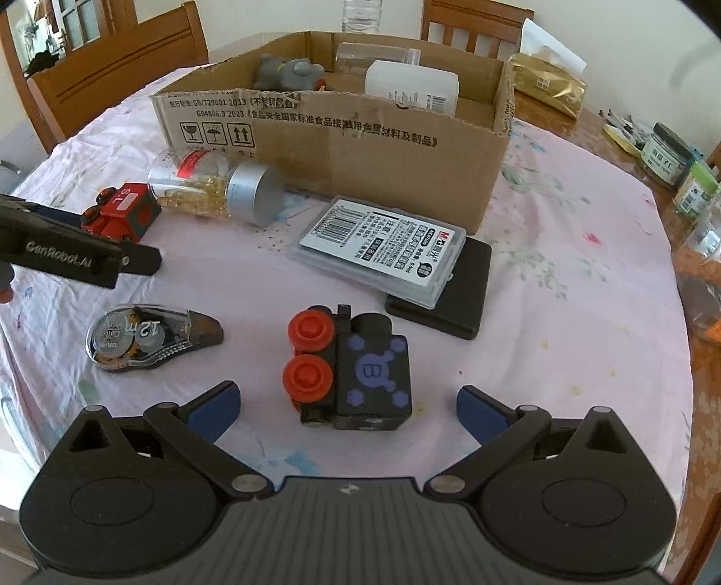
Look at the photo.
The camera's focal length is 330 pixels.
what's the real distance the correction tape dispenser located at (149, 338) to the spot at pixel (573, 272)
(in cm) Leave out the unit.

26.8

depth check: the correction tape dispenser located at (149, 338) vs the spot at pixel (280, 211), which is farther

spot at pixel (280, 211)

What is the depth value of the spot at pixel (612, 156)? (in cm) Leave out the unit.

31.8

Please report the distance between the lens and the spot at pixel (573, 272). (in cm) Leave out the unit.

19.5

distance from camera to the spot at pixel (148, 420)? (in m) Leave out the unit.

0.075

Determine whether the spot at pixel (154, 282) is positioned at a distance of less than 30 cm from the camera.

Yes.

